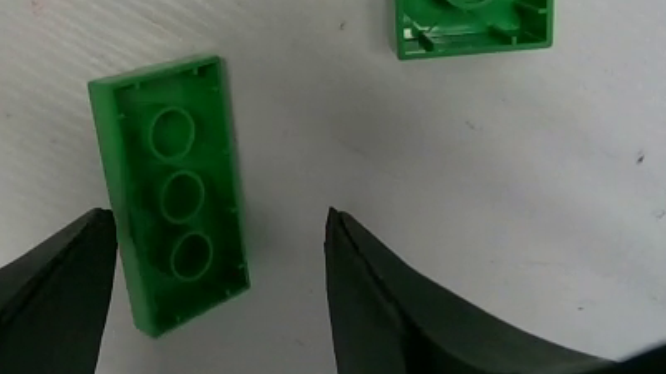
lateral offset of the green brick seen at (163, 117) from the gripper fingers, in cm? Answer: 1.3 centimeters left
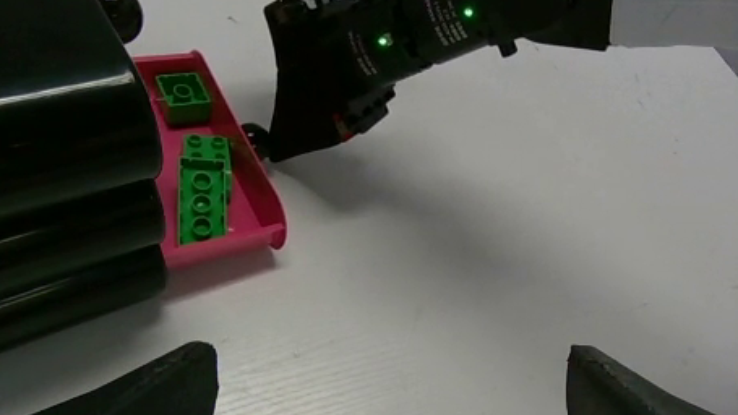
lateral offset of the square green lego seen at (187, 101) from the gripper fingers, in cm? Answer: 16.7 centimeters left
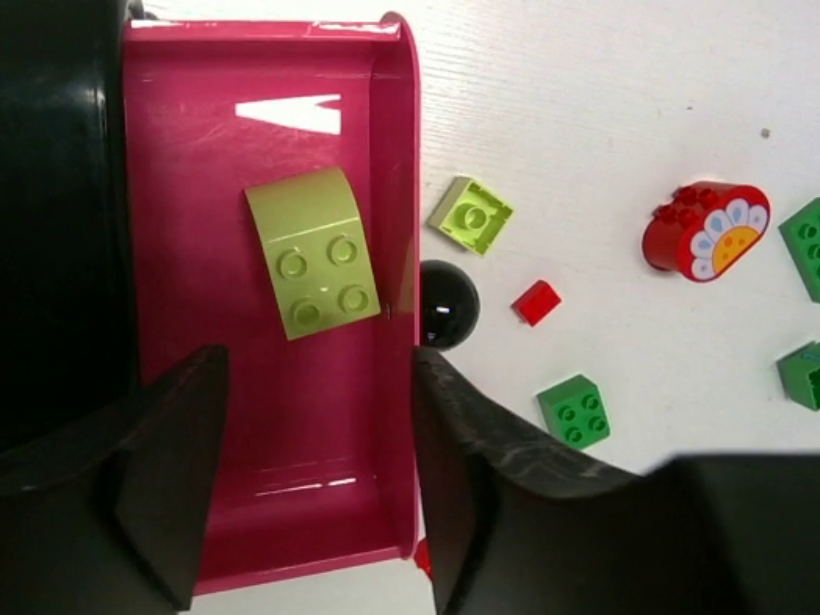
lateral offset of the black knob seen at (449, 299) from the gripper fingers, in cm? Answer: 4.0 centimeters right
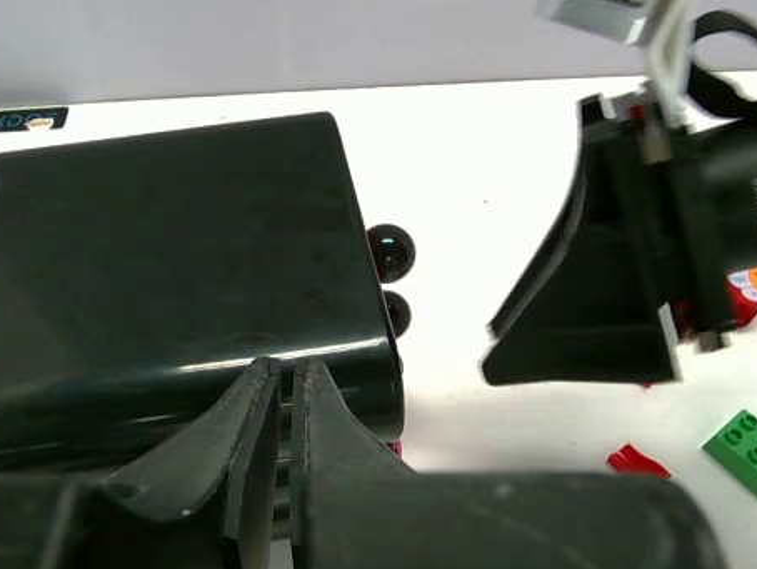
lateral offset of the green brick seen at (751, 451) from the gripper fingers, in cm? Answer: 27.8 centimeters right
